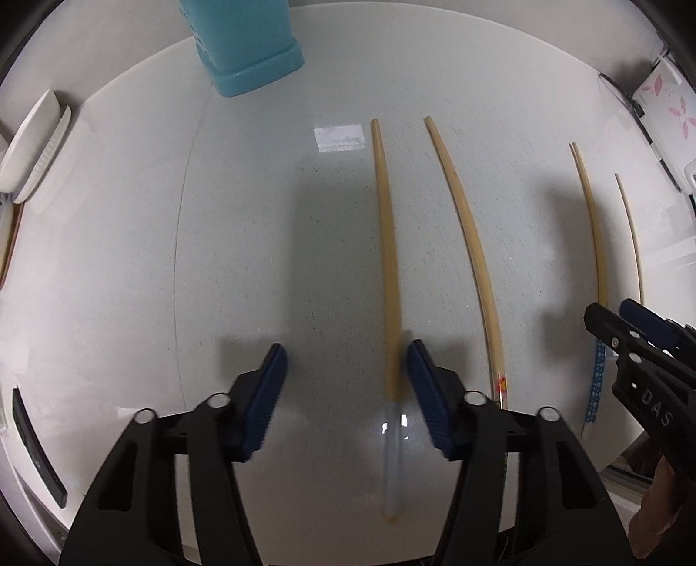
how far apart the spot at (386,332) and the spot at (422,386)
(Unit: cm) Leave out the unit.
3.8

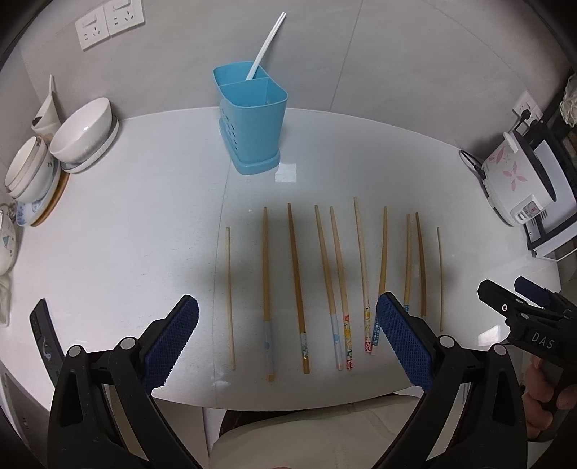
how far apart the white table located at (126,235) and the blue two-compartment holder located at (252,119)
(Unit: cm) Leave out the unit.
25.6

